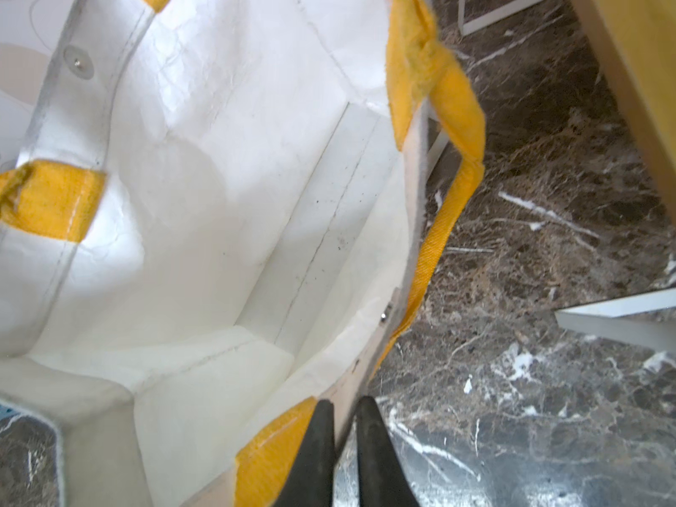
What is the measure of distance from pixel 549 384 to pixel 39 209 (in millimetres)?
355

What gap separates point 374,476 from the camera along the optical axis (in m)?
0.062

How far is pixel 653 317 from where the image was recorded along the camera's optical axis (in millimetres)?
209

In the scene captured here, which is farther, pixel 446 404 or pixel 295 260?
pixel 295 260

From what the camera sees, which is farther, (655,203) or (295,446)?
(655,203)

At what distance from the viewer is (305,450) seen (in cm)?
7.1

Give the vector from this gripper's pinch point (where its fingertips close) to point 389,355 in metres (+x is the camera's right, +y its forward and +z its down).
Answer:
(0.049, 0.180, 0.043)

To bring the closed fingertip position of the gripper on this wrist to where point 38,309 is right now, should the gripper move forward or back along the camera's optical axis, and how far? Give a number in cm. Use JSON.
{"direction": "forward", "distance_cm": 7.1}

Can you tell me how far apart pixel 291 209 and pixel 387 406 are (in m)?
0.209

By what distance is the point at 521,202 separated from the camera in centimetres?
25.3

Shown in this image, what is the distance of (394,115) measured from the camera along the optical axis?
4.27 inches

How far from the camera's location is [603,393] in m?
0.213

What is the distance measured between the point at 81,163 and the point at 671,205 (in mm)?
263

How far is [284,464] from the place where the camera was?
0.315 ft

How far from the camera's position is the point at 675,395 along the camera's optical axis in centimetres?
19.9

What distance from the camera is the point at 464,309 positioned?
25.7cm

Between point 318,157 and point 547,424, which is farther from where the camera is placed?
point 318,157

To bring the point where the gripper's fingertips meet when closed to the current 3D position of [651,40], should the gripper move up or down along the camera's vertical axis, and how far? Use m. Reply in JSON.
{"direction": "up", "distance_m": 0.124}

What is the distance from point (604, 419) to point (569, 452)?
0.036 m

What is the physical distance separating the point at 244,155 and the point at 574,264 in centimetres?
29.5

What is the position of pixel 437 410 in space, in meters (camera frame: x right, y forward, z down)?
(0.089, 0.253, 0.132)

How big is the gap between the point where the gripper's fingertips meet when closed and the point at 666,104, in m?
0.152

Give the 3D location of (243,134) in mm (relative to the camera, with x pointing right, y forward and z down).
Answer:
(-79, 241, -94)

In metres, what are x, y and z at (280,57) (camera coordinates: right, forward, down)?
(-0.042, 0.209, -0.135)

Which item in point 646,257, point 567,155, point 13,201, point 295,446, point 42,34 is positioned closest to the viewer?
point 295,446

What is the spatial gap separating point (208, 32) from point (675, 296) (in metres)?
0.369

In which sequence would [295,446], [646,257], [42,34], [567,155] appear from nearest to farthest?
[295,446]
[646,257]
[567,155]
[42,34]
